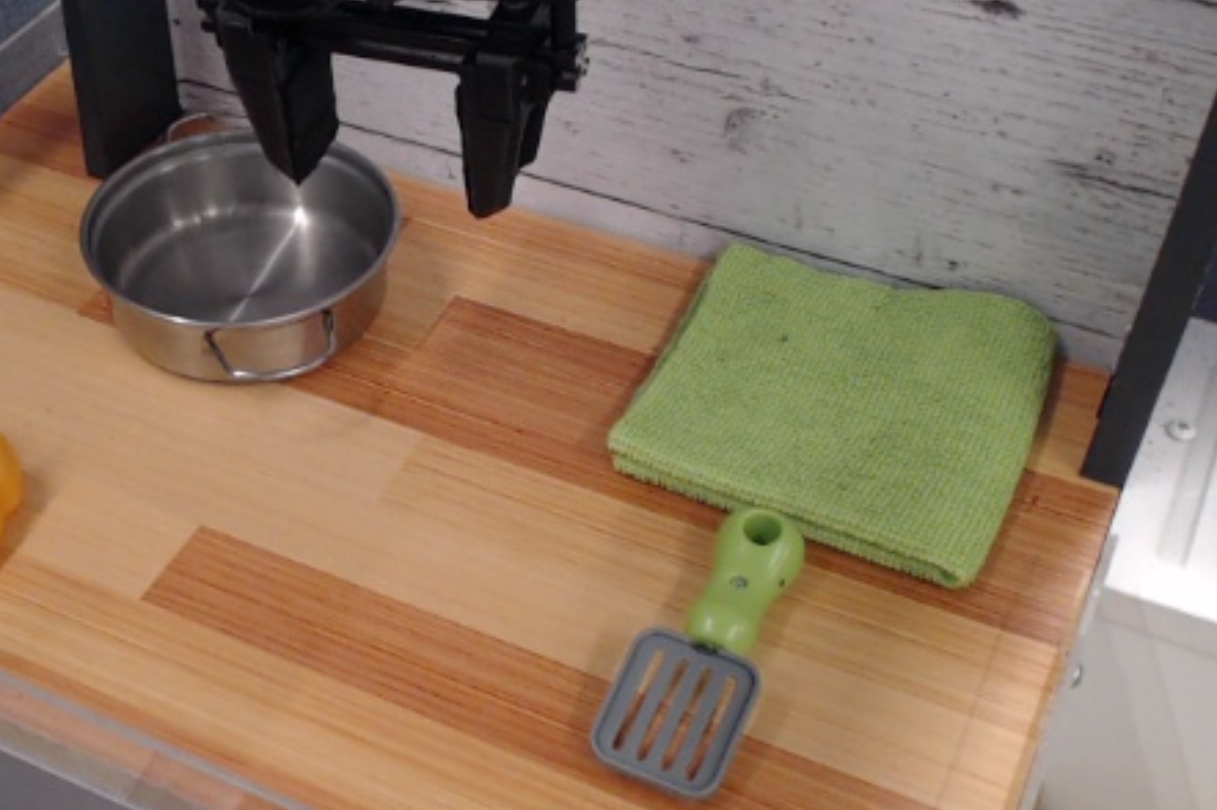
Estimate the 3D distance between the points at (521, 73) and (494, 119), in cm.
1.5
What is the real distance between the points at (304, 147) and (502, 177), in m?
0.060
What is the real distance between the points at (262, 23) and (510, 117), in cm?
6.6
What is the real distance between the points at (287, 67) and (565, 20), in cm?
7.6
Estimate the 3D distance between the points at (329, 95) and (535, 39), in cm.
7.6
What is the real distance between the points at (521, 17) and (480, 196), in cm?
4.9
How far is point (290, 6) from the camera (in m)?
0.414
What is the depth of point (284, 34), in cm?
41.6
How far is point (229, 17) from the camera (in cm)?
40.9
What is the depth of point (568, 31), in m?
0.387
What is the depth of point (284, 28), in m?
0.415
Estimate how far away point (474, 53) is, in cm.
39.4
